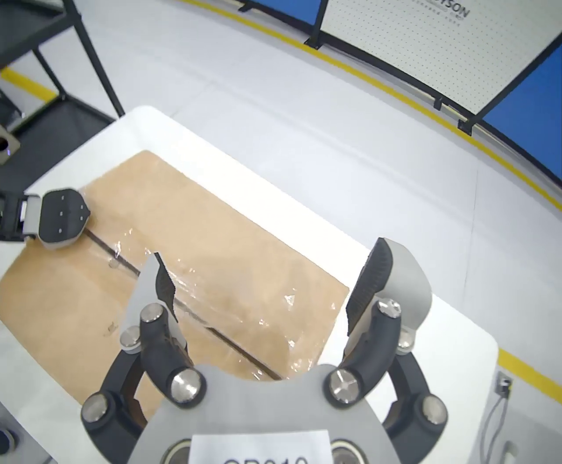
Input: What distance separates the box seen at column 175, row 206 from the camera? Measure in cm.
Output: 24.5 centimetres
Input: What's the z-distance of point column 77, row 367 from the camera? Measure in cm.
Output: 18.1 centimetres
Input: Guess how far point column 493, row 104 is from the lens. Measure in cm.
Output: 148.0 centimetres
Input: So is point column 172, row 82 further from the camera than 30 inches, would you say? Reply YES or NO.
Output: YES
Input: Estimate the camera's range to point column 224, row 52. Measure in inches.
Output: 62.0 inches
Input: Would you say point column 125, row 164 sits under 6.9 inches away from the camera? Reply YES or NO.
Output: NO
